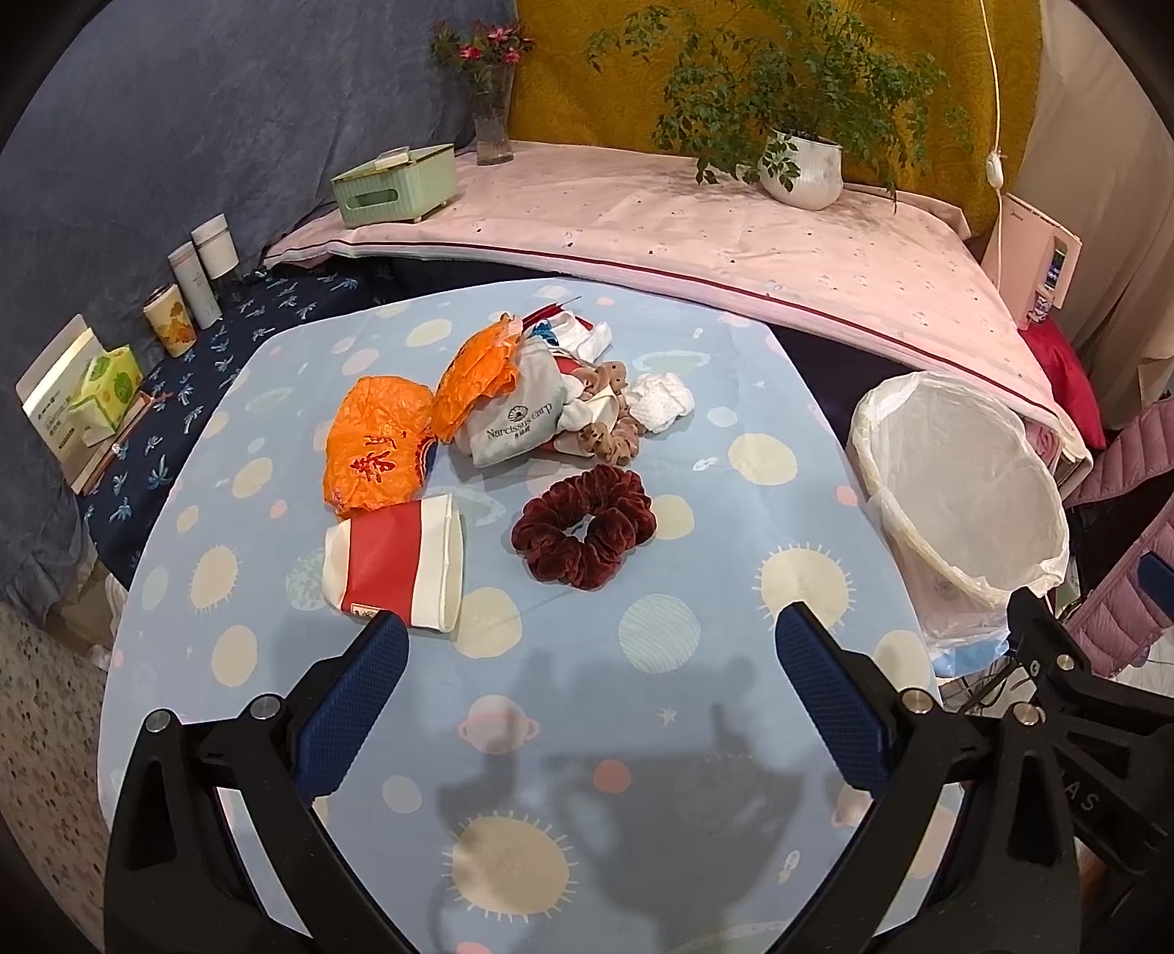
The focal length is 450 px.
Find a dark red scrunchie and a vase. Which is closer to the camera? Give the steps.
Dark red scrunchie: at (605, 492), depth ≈ 28.3 cm
Vase: at (817, 187), depth ≈ 58.9 cm
Comparison: 28.3 < 58.9
Closer: dark red scrunchie
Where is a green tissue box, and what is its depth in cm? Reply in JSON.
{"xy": [401, 183], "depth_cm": 55.1}
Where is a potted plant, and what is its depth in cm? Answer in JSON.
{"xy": [752, 104], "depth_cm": 56.1}
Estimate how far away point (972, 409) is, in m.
0.340
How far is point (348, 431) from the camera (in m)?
0.332
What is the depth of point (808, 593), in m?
0.251
